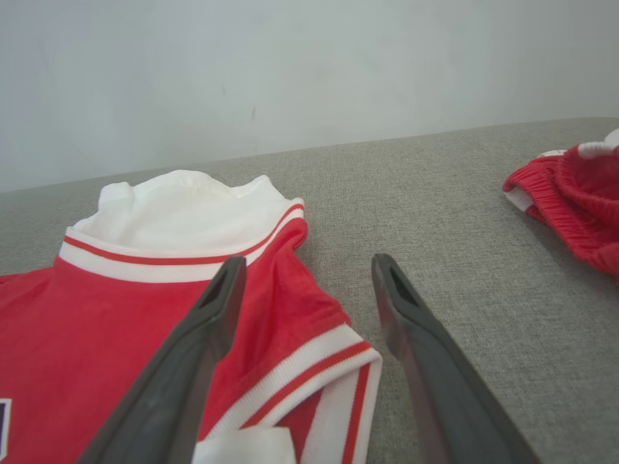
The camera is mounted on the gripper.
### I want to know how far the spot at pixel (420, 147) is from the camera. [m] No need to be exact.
0.28

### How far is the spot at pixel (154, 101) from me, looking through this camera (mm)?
458

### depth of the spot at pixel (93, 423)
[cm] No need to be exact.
11

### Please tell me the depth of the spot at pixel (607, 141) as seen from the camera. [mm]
149

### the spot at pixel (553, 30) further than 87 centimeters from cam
no

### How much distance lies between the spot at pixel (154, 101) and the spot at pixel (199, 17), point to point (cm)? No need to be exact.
13

